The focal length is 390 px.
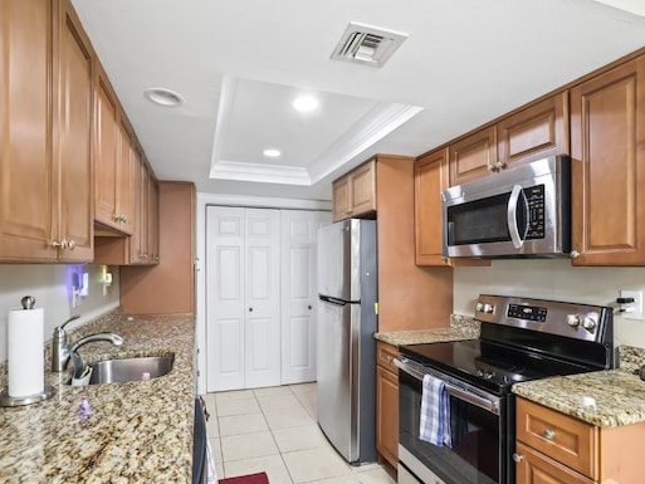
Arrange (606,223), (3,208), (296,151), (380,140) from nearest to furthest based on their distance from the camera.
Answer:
(3,208), (606,223), (380,140), (296,151)

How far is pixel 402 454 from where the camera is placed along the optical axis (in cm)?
220

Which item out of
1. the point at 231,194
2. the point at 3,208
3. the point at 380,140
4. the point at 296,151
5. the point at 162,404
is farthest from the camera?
the point at 231,194

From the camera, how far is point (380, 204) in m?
2.71

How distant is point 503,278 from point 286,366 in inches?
110

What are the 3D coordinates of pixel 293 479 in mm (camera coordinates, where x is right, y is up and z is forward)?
(-183, -1520, 2474)

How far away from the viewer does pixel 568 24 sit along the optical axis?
1.24 meters

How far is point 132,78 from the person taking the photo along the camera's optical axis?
1.57m

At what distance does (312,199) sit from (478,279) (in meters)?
2.29

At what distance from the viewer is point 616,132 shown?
58.1 inches

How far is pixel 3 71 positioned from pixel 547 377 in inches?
77.7

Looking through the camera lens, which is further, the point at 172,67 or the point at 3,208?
the point at 172,67

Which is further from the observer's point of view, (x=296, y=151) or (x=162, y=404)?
(x=296, y=151)

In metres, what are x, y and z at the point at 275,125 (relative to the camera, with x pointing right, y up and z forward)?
(-0.29, 0.74, 2.52)

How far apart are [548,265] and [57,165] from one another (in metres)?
2.22

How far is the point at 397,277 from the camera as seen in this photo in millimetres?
2738

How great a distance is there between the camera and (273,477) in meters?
2.51

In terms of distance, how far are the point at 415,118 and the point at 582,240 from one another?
3.19 ft

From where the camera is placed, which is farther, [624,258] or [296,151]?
[296,151]

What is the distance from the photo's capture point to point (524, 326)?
2065 mm

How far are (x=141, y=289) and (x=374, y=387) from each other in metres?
2.22

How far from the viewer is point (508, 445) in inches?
59.4

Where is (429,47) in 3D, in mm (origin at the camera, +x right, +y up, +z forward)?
(373, 677, 1368)
